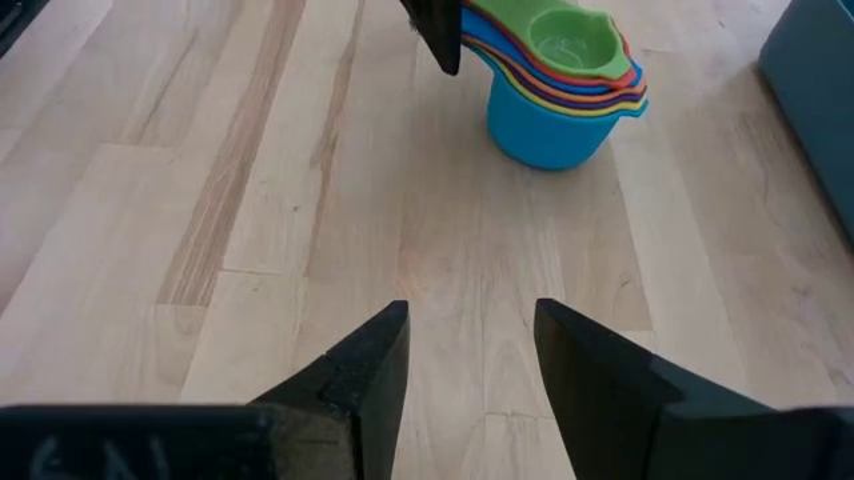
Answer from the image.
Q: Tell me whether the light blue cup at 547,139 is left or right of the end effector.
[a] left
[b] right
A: b
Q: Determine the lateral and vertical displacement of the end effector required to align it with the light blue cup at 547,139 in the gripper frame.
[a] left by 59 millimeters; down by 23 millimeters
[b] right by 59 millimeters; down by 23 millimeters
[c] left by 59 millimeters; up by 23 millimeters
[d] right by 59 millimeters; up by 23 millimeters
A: d
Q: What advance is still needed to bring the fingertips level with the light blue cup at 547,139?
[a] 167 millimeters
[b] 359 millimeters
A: a
